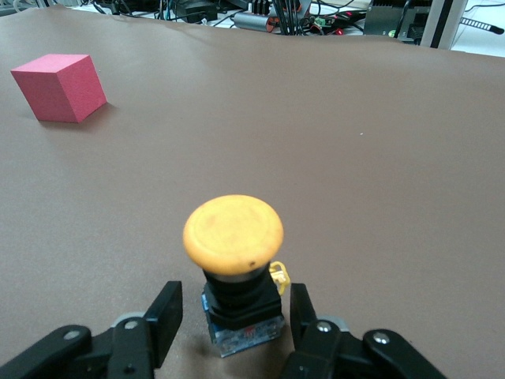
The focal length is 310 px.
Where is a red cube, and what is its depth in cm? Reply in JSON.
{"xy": [60, 88], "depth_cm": 32.8}
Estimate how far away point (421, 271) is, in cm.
18.6
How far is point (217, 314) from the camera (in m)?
0.134
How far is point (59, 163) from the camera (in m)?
0.294
